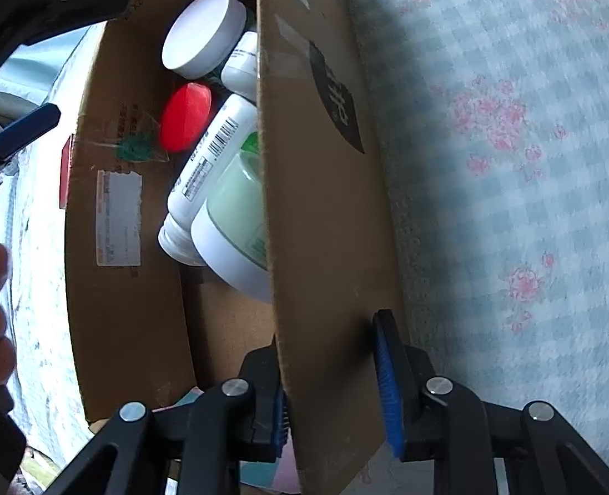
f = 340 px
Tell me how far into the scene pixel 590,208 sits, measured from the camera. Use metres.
Pixel 590,208 appears at a camera distance of 0.121 m.

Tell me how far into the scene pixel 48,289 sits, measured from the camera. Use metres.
Pixel 48,289 appears at a camera distance of 0.495 m.

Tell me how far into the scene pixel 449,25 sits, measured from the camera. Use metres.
Pixel 449,25 appears at a camera distance of 0.163 m.

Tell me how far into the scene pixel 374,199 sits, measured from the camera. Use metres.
Pixel 374,199 appears at a camera distance of 0.162 m.

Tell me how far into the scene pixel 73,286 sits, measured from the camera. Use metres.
Pixel 73,286 appears at a camera distance of 0.183 m.

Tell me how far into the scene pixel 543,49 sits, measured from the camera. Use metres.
Pixel 543,49 appears at a camera distance of 0.131 m.

